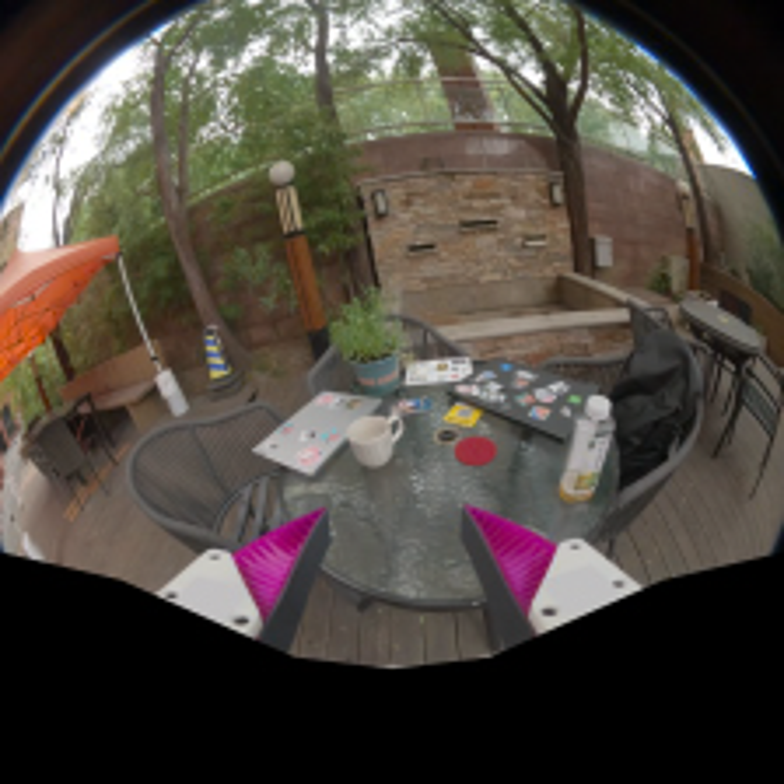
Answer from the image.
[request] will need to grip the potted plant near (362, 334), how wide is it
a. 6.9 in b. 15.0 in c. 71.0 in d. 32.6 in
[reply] a. 6.9 in
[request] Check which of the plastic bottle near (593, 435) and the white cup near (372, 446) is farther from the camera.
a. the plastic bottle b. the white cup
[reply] b. the white cup
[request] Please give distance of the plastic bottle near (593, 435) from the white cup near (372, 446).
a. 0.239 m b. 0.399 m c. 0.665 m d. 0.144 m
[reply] b. 0.399 m
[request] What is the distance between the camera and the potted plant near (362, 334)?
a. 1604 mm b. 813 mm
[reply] b. 813 mm
